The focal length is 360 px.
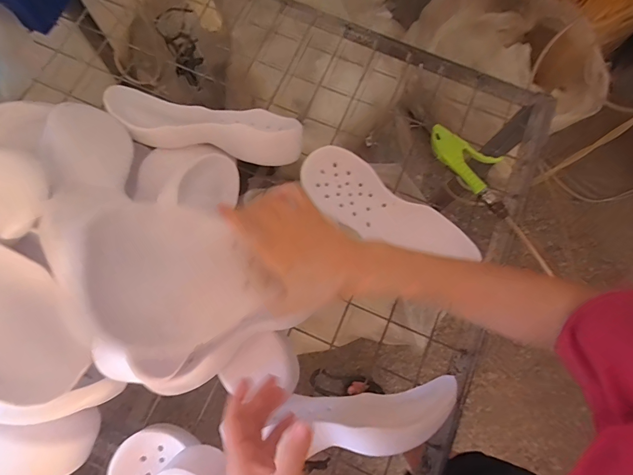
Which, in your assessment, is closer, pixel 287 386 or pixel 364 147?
pixel 287 386

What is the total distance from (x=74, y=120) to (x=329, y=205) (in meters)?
0.363

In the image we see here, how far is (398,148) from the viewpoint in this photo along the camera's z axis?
1.375m

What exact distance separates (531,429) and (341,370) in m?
0.678

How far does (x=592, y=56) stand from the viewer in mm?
1031

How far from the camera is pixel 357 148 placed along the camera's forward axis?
1439 mm

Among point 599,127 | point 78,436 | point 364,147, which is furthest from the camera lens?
point 364,147

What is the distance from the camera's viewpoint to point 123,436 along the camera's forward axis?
1.654 ft

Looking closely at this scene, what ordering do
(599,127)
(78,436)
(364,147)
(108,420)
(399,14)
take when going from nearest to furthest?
(78,436) < (108,420) < (599,127) < (364,147) < (399,14)

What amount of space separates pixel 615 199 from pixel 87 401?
5.692 ft

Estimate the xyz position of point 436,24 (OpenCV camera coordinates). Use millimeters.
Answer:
(488, -861, 1464)

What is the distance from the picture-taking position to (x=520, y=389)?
4.104 ft

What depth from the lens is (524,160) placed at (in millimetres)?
615

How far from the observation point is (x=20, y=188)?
1.292 feet

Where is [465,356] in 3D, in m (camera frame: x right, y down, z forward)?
(0.219, 0.175, 0.532)

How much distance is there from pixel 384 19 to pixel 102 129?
1.584m

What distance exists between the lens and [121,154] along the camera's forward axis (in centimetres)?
50.1

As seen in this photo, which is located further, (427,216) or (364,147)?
(364,147)

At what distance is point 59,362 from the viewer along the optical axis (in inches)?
14.86

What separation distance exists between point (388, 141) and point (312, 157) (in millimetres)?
909

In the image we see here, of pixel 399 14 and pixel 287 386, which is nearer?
pixel 287 386

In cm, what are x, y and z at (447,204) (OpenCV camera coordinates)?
(50.8, -12.8, 140.2)

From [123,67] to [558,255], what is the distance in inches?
58.34
